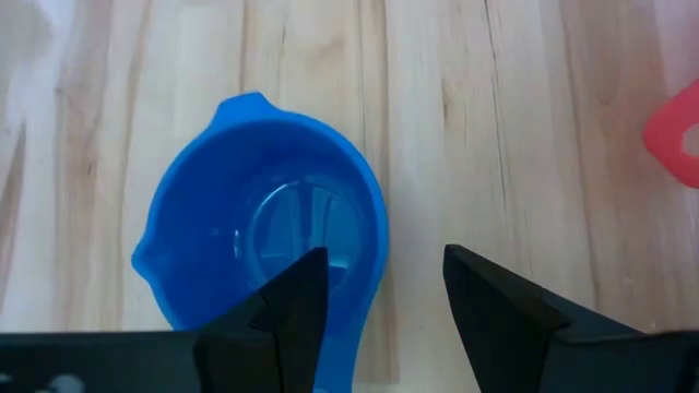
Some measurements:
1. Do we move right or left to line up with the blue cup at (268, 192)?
left
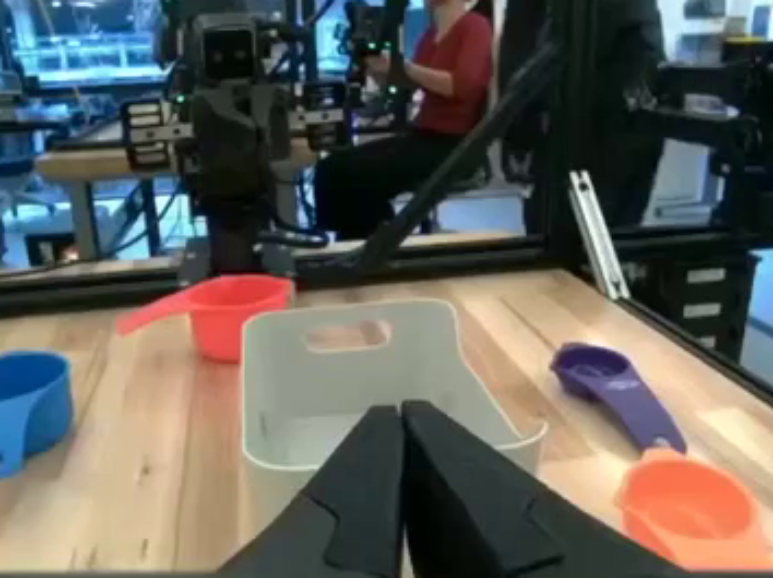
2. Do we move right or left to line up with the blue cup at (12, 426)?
left
